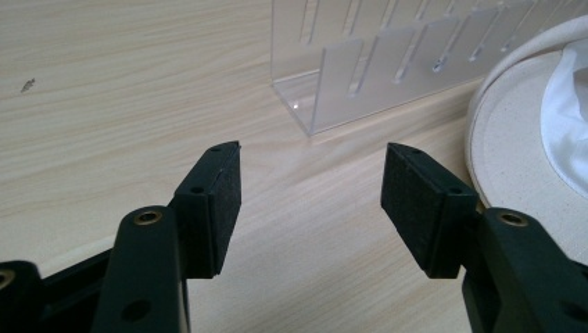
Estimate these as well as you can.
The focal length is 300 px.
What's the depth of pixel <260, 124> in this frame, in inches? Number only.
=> 8
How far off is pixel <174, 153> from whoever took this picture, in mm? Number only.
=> 193
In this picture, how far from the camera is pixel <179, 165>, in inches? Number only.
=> 7
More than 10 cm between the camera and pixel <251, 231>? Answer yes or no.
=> yes
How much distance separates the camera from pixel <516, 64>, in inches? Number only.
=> 8
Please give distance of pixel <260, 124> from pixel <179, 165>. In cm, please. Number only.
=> 6
